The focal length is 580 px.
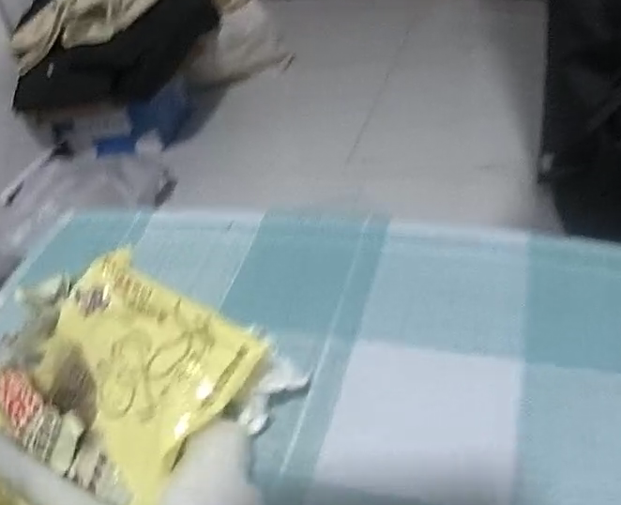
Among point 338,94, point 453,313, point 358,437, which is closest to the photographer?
point 358,437

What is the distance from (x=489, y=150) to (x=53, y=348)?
1059 mm

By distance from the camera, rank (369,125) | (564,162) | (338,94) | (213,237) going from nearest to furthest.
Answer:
(213,237) → (564,162) → (369,125) → (338,94)

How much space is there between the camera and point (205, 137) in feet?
4.493

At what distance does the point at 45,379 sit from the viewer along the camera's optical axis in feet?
0.755

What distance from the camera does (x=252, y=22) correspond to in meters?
1.498

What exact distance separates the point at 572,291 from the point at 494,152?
955 millimetres

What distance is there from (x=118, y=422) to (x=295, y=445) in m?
0.069

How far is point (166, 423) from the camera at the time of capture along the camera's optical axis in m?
0.194

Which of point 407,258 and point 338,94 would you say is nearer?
point 407,258

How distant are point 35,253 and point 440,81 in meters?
1.296

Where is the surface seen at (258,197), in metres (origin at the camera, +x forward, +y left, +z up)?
(1.122, 0.100, 0.108)

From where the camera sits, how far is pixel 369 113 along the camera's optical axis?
1.344 metres

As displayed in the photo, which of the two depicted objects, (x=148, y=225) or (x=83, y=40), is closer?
(x=148, y=225)

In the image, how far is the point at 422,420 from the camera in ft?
0.702

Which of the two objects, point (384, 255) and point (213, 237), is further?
point (213, 237)

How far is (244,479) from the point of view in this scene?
0.609ft

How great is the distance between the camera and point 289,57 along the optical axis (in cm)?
167.0

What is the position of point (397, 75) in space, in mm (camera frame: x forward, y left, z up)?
(1506, -235, 484)

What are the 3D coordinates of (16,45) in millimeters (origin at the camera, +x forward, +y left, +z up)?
(1130, 640, 500)

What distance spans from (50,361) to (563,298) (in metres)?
0.235

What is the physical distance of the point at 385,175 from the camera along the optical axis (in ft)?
3.666

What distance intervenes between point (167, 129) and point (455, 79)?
74.1 cm
